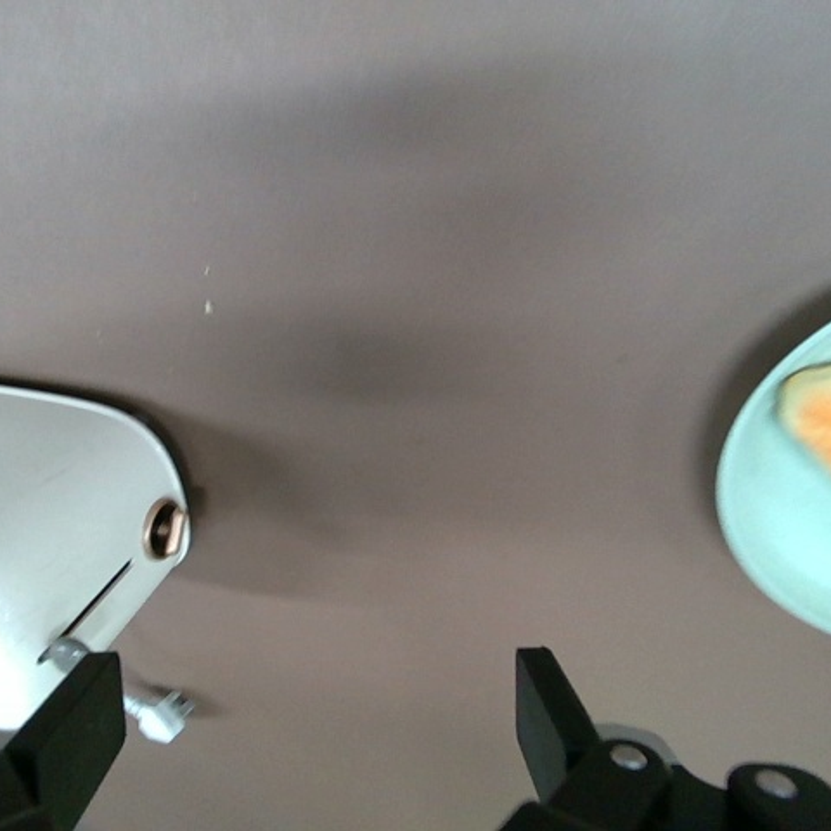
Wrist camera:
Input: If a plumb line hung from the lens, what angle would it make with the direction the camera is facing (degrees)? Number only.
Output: 34
